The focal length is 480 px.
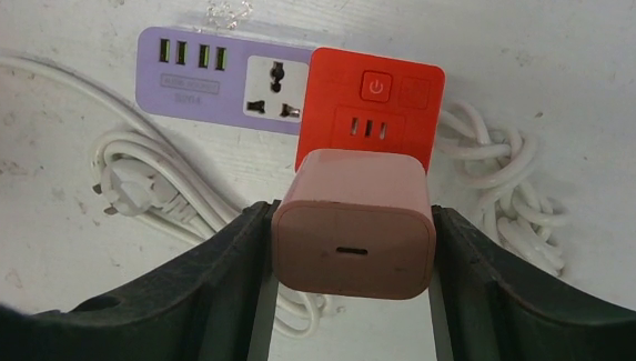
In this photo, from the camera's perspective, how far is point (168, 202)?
11.63 inches

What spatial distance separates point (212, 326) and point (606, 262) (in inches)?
12.45

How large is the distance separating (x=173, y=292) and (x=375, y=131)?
0.143m

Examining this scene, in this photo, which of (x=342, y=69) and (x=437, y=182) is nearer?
(x=342, y=69)

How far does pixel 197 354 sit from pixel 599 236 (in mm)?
312

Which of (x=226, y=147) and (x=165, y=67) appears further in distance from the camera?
(x=226, y=147)

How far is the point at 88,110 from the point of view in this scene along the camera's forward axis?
0.314 meters

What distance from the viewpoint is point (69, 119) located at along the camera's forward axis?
1.038 feet

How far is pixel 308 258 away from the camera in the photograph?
4.90 inches

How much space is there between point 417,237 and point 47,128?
0.932 feet

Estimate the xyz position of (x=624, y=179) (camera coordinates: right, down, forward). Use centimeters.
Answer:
(20.1, 0.0, 29.8)

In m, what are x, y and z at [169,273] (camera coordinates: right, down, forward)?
(-0.027, 0.017, 0.092)

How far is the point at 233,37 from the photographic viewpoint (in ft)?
0.961

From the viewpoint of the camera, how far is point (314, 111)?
0.687 feet

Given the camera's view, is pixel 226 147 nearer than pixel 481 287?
No

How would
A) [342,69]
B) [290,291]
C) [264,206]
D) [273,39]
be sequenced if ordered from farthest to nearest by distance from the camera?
[290,291] > [273,39] > [342,69] > [264,206]

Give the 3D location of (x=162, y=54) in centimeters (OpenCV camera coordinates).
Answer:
(-8.5, -7.0, 27.1)

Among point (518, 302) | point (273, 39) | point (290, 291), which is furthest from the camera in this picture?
point (290, 291)

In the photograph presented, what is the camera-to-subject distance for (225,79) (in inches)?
10.63

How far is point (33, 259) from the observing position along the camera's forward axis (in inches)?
13.67

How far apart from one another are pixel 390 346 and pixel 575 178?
0.171m

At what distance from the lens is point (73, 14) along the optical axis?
29.7 centimetres

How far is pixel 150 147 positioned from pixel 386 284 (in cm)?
21.6
